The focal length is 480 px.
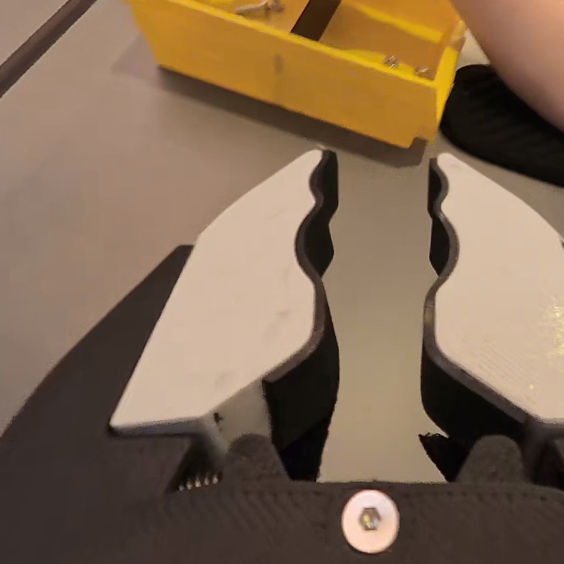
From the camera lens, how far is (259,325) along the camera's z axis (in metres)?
0.082

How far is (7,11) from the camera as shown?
50.2cm

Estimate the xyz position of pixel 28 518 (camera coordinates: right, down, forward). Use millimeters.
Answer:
(-26, 25, 68)

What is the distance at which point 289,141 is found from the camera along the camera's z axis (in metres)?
0.444

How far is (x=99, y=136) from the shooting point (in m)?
0.447

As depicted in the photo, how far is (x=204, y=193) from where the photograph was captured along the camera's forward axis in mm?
426

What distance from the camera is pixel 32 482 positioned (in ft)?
0.232

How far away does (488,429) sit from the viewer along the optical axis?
68 millimetres

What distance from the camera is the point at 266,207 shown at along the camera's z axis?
10.6cm

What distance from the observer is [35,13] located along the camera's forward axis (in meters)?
0.503
